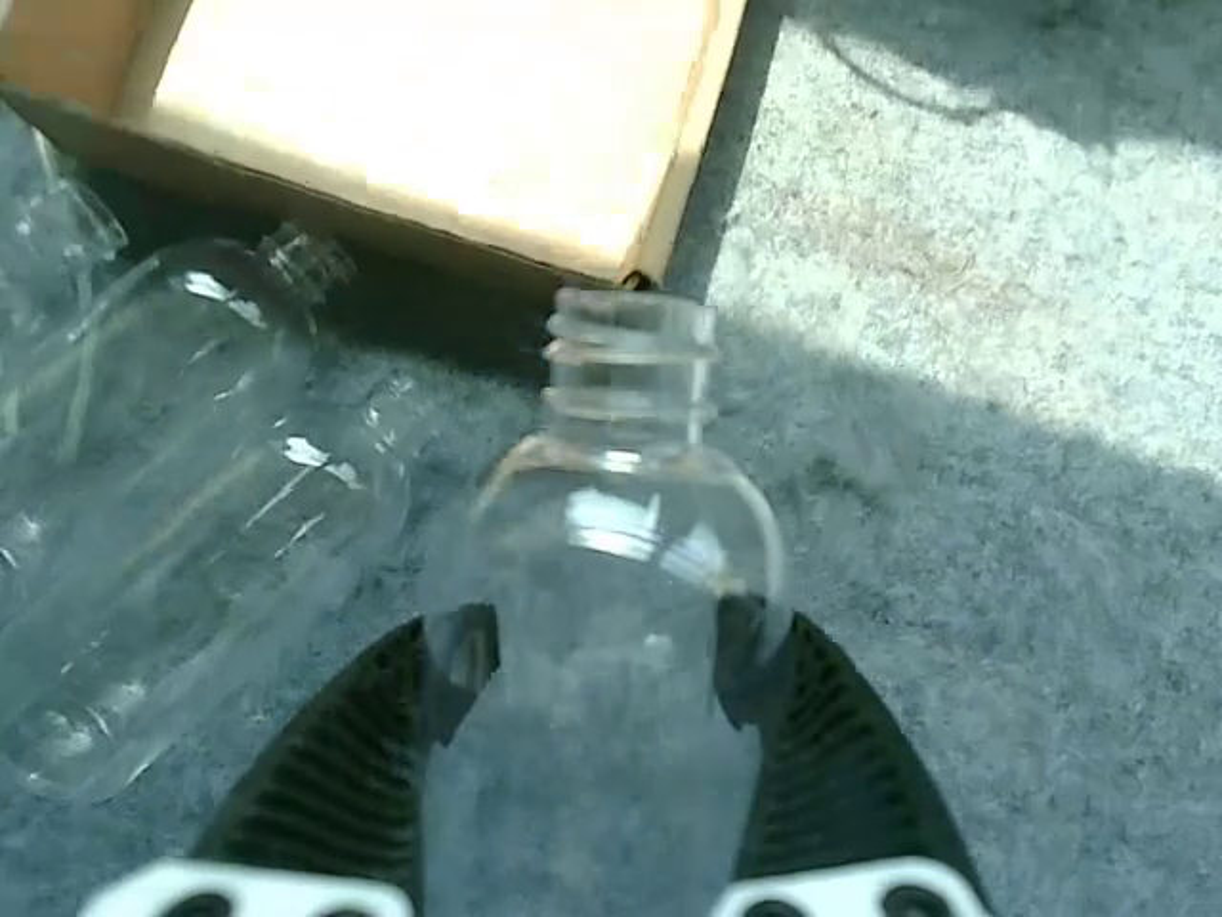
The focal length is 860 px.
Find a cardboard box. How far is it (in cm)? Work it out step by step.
Location: (506, 142)
Endpoints: (58, 144), (703, 144)
Span in the image = 703 - 58 = 645 px
Real span ~ 15.7 cm
Depth = focal length * real span / span in the image = 860 * 15.7 / 645 = 20.9 cm
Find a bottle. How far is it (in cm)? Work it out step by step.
Location: (205, 514)
Endpoints: (55, 366), (284, 648)
Span in the image = sqrt((284 - 55)**2 + (648 - 366)**2) = 363 px
Real span ~ 9.0 cm
Depth = focal length * real span / span in the image = 860 * 9.0 / 363 = 21.3 cm
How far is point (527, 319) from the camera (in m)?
0.225
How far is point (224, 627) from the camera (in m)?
0.207
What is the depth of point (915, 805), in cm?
8.5
